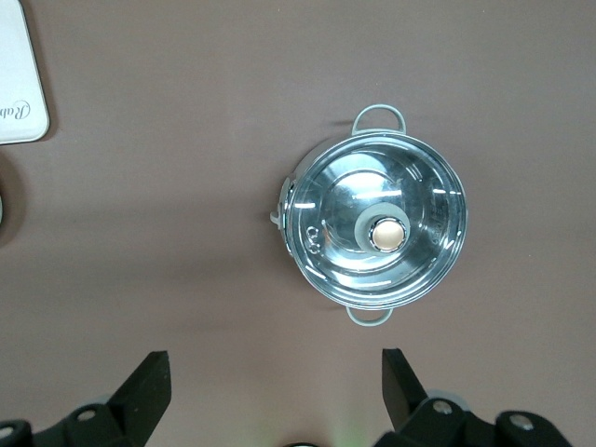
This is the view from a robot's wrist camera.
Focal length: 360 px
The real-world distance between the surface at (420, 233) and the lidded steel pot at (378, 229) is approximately 11.4 cm.
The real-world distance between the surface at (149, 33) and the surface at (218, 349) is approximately 52.8 cm.
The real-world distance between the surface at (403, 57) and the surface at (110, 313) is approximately 64.6 cm.
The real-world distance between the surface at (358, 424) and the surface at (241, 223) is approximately 44.0 cm.
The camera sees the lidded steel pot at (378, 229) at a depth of 43.4 cm.
